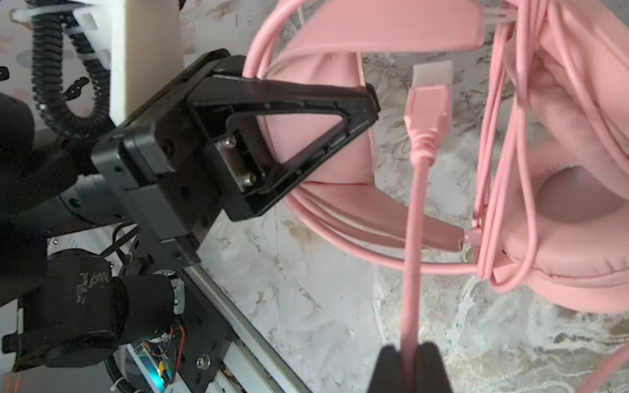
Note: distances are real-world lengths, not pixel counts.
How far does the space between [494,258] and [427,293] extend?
17.3 centimetres

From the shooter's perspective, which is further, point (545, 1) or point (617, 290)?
point (617, 290)

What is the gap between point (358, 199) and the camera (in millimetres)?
242

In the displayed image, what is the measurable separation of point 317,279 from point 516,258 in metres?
0.26

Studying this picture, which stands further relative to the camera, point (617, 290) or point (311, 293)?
point (311, 293)

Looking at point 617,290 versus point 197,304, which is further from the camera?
point 197,304

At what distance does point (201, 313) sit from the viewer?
1.671ft

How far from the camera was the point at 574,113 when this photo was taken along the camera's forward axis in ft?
0.46

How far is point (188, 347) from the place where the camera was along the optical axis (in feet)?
1.69

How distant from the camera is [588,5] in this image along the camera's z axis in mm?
134

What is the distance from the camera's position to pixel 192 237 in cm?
21.9

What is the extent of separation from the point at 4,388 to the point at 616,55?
0.86 meters

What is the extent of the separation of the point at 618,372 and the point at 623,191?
0.587 feet

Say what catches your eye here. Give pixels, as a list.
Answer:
- pink cable (415, 207)

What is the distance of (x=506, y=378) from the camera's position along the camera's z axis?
308mm

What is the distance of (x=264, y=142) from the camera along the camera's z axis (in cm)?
22.1

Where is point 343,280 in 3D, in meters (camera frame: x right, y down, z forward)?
(0.030, 0.069, 0.407)

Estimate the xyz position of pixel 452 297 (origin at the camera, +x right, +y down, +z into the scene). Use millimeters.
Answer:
(110, 74, 338)
